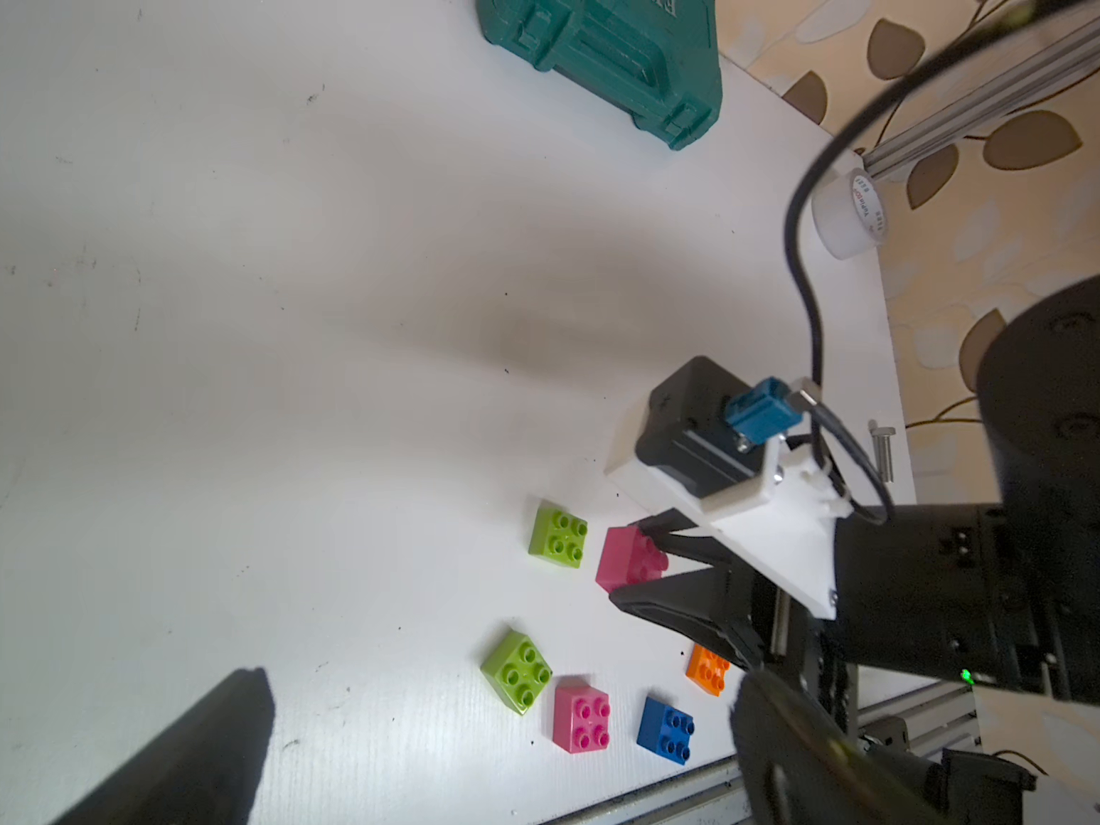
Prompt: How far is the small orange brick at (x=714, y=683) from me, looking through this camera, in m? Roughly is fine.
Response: Close to 0.38 m.

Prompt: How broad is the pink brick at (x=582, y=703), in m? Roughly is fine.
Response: It's about 0.04 m across.

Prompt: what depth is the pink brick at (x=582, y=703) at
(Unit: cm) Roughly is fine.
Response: 31 cm from the camera.

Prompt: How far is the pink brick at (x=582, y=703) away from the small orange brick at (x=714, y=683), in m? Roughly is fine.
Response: That's roughly 0.14 m.

